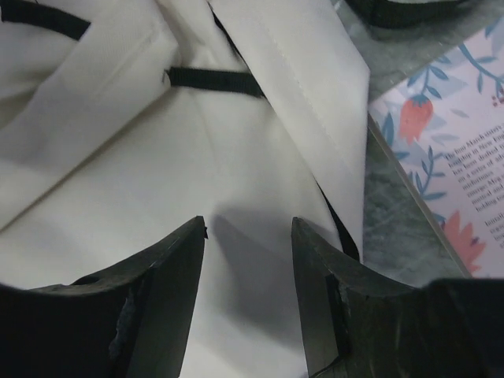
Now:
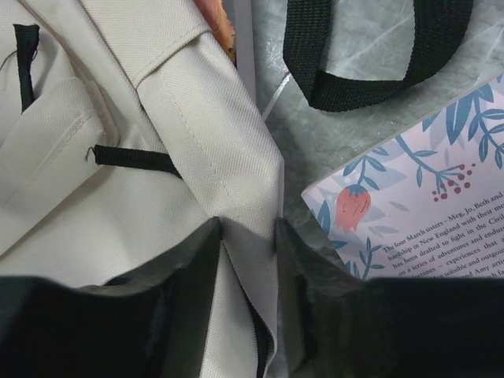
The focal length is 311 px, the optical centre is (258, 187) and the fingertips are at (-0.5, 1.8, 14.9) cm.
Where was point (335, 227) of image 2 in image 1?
[399, 138]
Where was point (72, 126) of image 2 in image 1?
[146, 38]
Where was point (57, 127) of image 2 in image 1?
[129, 38]
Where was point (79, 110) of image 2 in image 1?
[153, 20]
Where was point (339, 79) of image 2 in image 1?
[391, 2]
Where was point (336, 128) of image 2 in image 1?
[386, 53]
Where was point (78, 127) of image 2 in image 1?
[152, 40]
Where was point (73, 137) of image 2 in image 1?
[146, 51]
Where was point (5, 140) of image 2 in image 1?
[65, 56]
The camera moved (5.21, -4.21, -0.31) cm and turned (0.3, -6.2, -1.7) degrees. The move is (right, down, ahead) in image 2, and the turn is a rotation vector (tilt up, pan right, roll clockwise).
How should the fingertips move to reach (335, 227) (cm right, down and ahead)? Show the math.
Match in image 1: (399, 138)
Lens distortion: small
Without the rotation = (399, 138) rotated by (-0.3, 6.2, 1.7) degrees = (443, 142)
Parallax in x = 443 - 335 = 108 px
Pixels from centre = 443 - 258 = 185 px
Depth = (focal length · move right - pixels from centre · move ahead) / parallax = (311 · 5.21 - 185 · (-0.31)) / 108 = (1620.31 - (-57.35)) / 108 = 1677.66 / 108 = 15.5 cm
Right of the camera = (x - centre x) · depth / focal length = (335 - 258) · 15.5 / 311 = 3.8 cm
Down from the camera = (y - centre y) · depth / focal length = (227 - 187) · 15.5 / 311 = 2.0 cm
Offset = (right, down, depth) - fingertips = (3.8, 2.0, 15.5) - (-0.5, 1.8, 14.9) = (4.3, 0.2, 0.6) cm
Would closing now pinch that exact spot? maybe
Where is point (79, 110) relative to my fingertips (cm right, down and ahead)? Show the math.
Match in image 1: (153, 20)
Lens distortion: small
Without the rotation = (153, 20) rotated by (-0.3, 6.2, 1.7) degrees = (194, 24)
Parallax in x = 194 - 79 = 115 px
Pixels from centre = 194 - 258 = -64 px
Depth = (focal length · move right - pixels from centre · move ahead) / parallax = (311 · 5.21 - (-64) · (-0.31)) / 115 = (1620.31 - 19.84) / 115 = 1600.47 / 115 = 13.9 cm
Right of the camera = (x - centre x) · depth / focal length = (79 - 258) · 13.9 / 311 = -8.0 cm
Down from the camera = (y - centre y) · depth / focal length = (110 - 187) · 13.9 / 311 = -3.4 cm
Offset = (right, down, depth) - fingertips = (-8.0, -3.4, 13.9) - (-0.5, 1.8, 14.9) = (-7.5, -5.2, -1.0) cm
Would closing now pinch that exact spot? no
